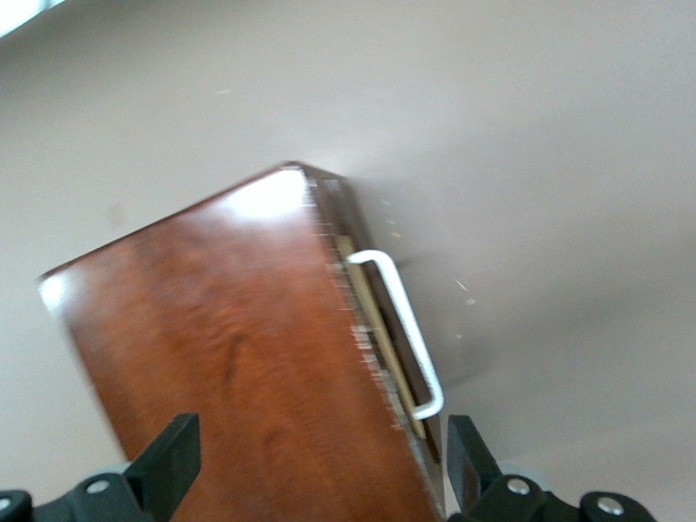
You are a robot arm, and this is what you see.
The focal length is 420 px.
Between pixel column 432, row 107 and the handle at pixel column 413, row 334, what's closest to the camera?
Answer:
the handle at pixel column 413, row 334
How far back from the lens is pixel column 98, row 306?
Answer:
about 371 millimetres
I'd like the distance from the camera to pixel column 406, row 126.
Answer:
about 511 millimetres
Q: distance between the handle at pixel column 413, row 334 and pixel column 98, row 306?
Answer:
about 286 millimetres
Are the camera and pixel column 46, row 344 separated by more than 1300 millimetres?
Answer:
no
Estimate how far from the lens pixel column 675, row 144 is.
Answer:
about 467 millimetres
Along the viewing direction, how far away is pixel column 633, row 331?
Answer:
about 503 millimetres
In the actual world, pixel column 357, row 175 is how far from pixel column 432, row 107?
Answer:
about 121 millimetres
